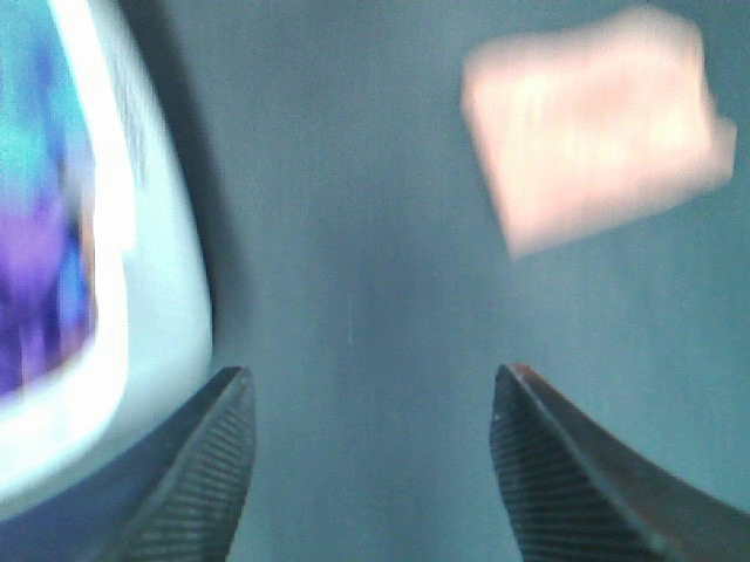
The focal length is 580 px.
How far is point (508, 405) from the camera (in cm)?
10.9
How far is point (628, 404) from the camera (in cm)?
42.7
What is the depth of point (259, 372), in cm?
42.7
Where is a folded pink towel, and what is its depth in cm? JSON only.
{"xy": [592, 123], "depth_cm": 45.8}
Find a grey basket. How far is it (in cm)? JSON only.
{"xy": [152, 293], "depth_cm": 31.0}
